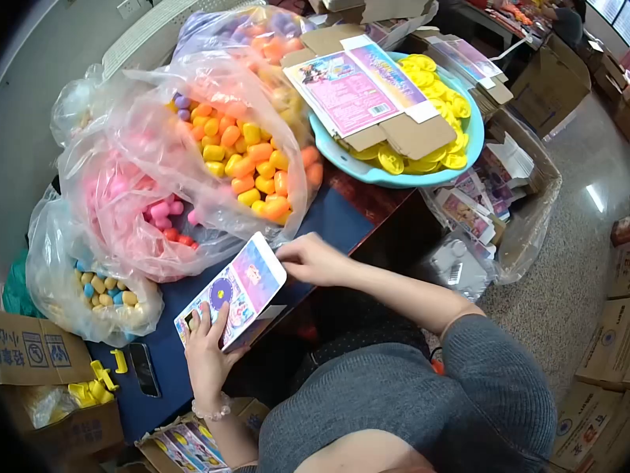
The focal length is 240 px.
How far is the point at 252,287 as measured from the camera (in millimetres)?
368

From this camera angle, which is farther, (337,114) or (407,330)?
(407,330)

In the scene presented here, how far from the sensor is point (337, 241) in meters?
0.471

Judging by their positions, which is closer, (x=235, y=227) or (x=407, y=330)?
(x=235, y=227)

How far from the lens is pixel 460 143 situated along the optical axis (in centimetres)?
34.2

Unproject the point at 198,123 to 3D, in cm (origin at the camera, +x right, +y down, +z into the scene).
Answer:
(-26.3, -24.6, 45.7)

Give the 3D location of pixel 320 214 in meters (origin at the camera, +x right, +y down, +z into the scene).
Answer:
(0.011, -0.045, 0.492)

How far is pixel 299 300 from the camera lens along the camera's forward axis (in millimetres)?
453

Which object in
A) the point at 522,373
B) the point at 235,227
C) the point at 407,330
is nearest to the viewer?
the point at 522,373

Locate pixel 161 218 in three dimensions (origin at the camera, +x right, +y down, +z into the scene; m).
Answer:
(-0.350, -0.037, 0.475)

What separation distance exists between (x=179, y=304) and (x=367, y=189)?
49.2 centimetres

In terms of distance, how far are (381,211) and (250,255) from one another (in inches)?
10.50

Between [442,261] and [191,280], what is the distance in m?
0.609

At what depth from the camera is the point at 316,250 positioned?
1.126 feet

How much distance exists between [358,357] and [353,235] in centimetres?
24.1

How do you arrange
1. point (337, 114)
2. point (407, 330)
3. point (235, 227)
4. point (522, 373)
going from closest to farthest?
point (522, 373) < point (337, 114) < point (235, 227) < point (407, 330)

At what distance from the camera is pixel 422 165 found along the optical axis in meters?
0.358

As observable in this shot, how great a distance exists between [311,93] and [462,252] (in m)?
0.525

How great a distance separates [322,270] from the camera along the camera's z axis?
1.085 ft

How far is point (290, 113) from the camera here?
0.403 meters

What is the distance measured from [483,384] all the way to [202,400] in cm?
37.9

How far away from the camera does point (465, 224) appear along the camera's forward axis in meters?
0.690
